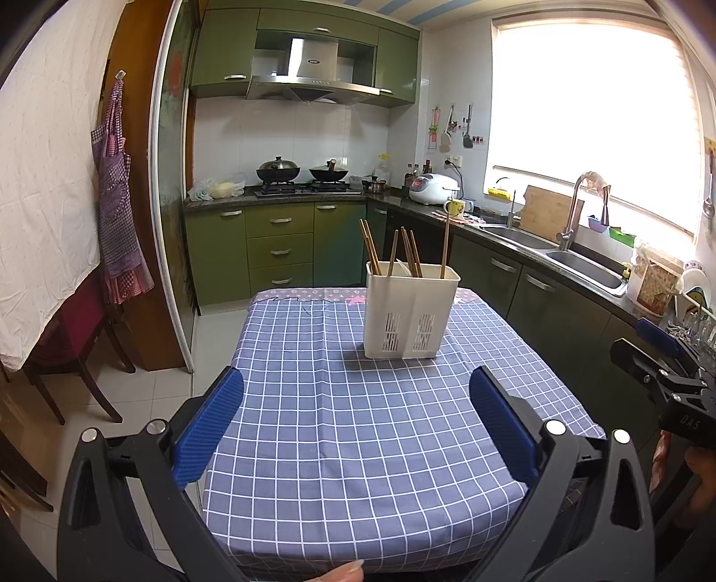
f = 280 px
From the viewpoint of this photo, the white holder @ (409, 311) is 42 cm away.
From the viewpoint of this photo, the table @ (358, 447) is 31 cm away.
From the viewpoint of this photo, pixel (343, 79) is 189 cm away.
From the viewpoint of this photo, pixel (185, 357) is 123 cm away.
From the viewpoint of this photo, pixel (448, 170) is 185 cm away.
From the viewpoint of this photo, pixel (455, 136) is 170 cm away.
